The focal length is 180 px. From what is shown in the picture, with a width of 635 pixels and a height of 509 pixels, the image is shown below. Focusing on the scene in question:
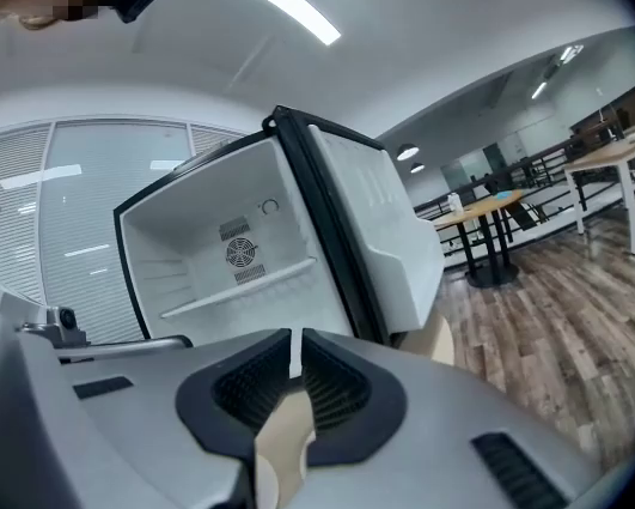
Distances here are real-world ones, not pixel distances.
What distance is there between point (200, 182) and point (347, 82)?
328.0cm

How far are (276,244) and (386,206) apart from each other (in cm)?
30.2

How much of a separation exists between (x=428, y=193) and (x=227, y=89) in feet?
13.850

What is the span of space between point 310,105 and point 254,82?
119.9 centimetres

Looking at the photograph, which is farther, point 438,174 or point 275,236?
point 438,174

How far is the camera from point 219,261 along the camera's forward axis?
478mm

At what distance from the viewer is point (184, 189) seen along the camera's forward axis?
0.980 ft

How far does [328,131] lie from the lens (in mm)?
317

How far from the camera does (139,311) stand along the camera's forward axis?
259 millimetres

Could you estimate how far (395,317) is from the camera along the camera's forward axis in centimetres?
26.9

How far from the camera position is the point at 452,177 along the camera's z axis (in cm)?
317.4

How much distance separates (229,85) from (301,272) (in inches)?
104.67

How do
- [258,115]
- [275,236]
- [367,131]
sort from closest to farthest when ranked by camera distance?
[275,236] → [258,115] → [367,131]

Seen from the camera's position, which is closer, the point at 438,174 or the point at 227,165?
the point at 227,165

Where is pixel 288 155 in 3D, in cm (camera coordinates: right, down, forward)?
(-4.8, -17.4, 28.6)

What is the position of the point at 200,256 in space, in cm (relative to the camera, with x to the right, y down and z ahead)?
(-34.6, 1.1, 47.1)

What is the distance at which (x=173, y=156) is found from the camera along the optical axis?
102.5cm

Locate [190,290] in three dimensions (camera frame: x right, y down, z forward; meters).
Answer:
(-0.359, 0.108, 0.441)

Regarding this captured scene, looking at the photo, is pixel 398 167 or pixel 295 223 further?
pixel 398 167

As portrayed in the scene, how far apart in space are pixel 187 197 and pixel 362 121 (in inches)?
120.41

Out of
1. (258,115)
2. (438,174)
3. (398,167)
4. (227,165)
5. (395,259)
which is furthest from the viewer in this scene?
(398,167)

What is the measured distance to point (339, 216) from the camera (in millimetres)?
253

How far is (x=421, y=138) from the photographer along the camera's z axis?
127.13 inches
